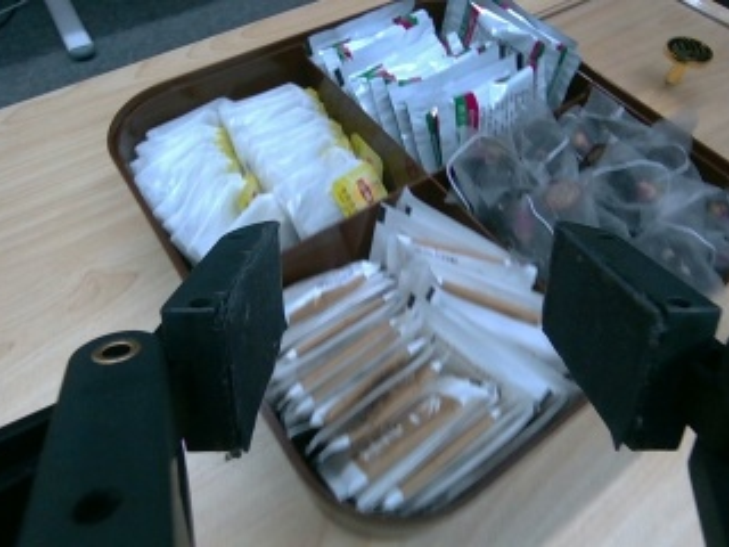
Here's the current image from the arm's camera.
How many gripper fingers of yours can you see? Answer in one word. Two
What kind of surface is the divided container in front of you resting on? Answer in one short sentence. It is resting on a light wood-coloured table.
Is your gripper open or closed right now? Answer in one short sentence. My gripper is open.
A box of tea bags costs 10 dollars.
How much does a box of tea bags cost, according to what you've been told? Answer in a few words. 10 dollars
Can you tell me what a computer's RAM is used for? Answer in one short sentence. RAM temporarily holds the data and programs that a computer is currently using.
Compare the depth of the brown-striped sachets near (411, 377) and point (388, 231); which is closer to the camera? brown-striped sachets near (411, 377)
